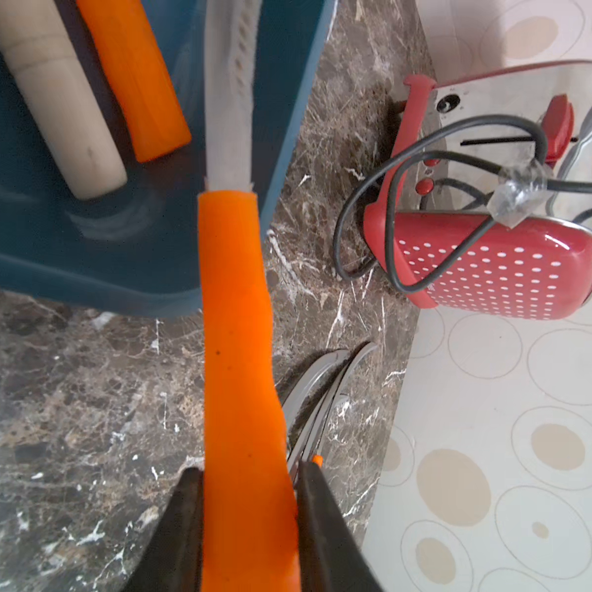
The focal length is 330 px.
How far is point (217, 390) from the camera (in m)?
0.082
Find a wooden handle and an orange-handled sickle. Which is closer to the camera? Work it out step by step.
Wooden handle: at (24, 23), depth ≈ 10.7 cm
Orange-handled sickle: at (251, 535), depth ≈ 7.2 cm
Comparison: 7.2 < 10.7
Closer: orange-handled sickle
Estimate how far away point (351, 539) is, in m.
0.066
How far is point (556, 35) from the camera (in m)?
0.414
